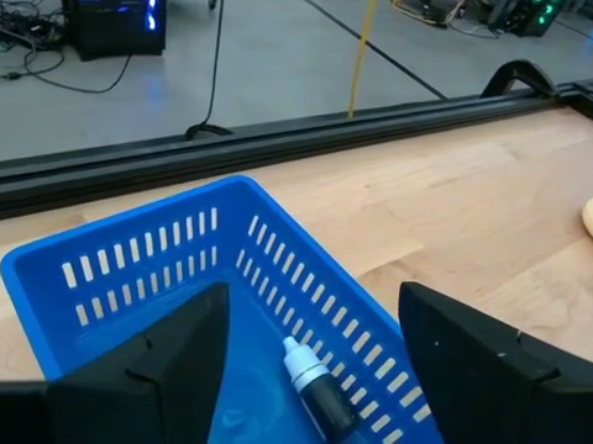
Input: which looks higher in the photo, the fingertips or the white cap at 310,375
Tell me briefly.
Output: In the photo, the fingertips appear higher than the white cap at 310,375.
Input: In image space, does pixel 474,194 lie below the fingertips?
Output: No.
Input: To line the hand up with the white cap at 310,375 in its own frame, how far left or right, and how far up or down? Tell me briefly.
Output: Move 0.5 centimeters to the right and 6.8 centimeters down.
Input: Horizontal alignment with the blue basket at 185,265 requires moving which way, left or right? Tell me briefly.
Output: Left, as far as I can tell.
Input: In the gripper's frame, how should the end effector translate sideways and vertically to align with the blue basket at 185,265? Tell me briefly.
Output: Move 5.7 centimeters to the left and 3.5 centimeters down.
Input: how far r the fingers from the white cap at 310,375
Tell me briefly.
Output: Around 8.4 centimeters to the white cap at 310,375.
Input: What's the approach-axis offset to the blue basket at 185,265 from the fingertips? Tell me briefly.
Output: About 9.1 centimeters.
